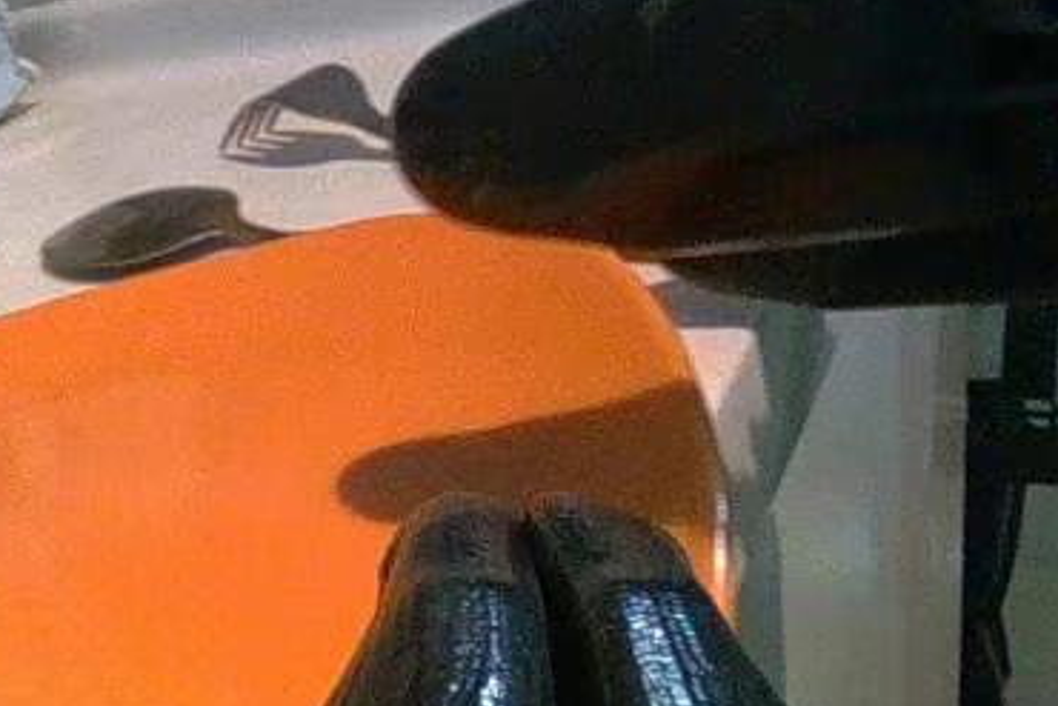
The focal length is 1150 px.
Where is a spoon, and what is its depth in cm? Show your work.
Location: (150, 230)
Opposite edges: (44, 256), (239, 209)
Span in the image = sqrt((239 - 44)**2 + (256 - 209)**2) = 201 px
Physical span ~ 5.6 cm
Depth = focal length * physical span / span in the image = 1150 * 5.6 / 201 = 32.0 cm
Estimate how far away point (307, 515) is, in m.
0.175
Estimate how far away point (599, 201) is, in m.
0.123
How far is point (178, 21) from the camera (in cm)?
49.0
